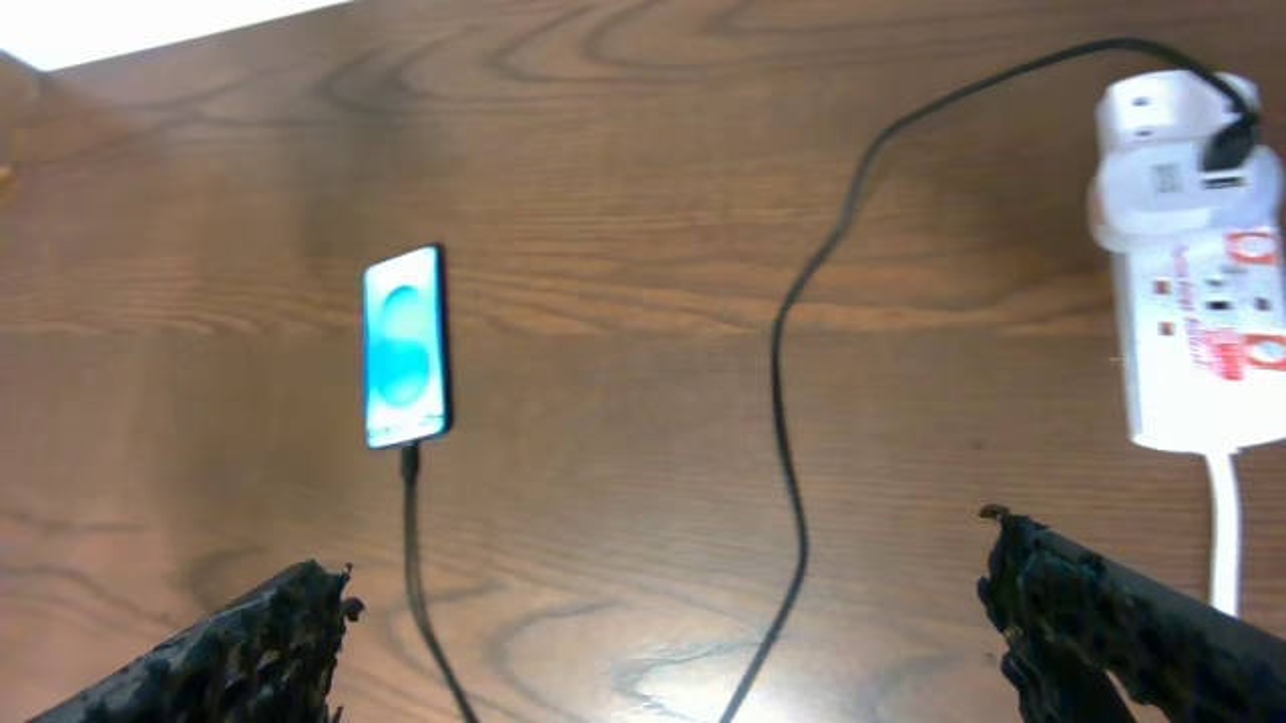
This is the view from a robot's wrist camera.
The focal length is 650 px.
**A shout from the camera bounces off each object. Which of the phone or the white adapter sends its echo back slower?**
The phone.

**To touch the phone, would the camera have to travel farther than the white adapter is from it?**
Yes.

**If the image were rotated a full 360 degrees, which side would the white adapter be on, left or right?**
Right.

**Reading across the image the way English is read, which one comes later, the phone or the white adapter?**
The white adapter.

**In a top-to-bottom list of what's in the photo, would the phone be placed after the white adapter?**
Yes.

